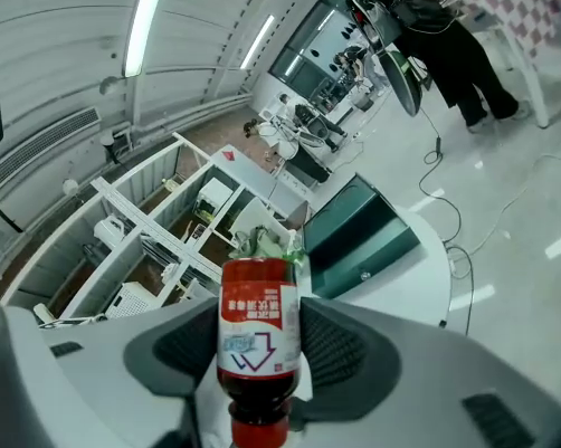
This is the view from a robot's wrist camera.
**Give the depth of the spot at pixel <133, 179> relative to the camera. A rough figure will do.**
That's 110 centimeters.

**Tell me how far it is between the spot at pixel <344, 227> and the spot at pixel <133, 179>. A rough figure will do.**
I'd say 163 centimeters.

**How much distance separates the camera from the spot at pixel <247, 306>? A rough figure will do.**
Looks like 8 centimeters.

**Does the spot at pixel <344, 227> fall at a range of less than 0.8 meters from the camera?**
Yes

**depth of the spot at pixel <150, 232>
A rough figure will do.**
About 96 centimeters.

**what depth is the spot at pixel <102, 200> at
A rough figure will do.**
Estimated at 85 centimeters.

